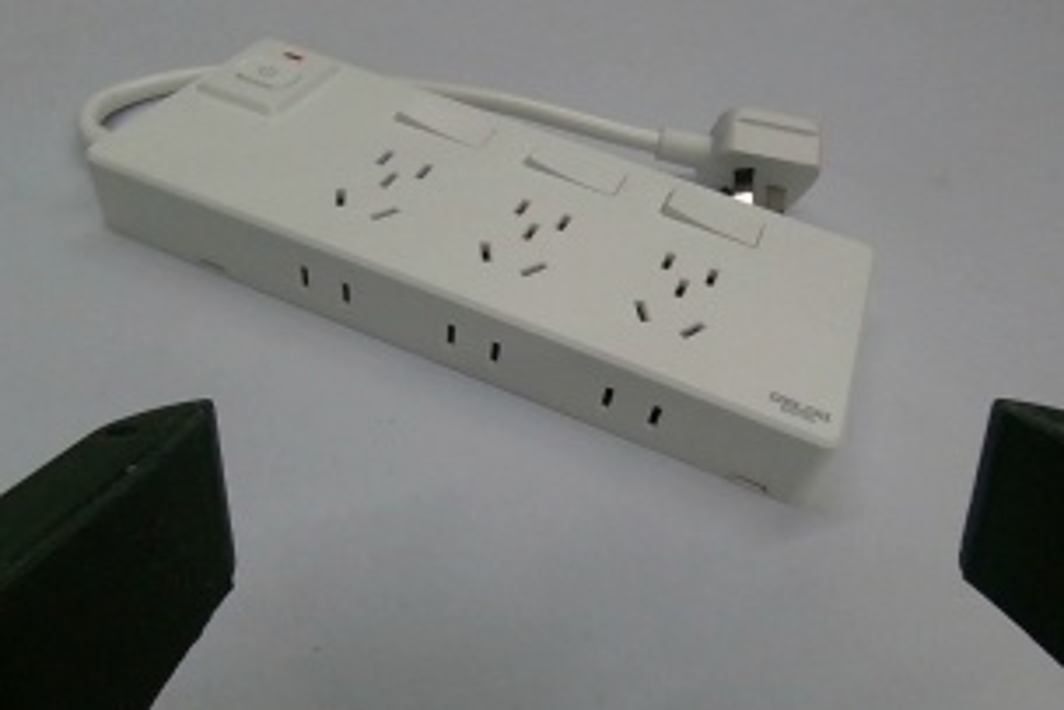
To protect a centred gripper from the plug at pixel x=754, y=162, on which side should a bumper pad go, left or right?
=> Right.
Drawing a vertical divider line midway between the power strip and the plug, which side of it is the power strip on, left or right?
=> Left.
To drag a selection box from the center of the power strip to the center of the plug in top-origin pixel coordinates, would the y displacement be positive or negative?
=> Negative.
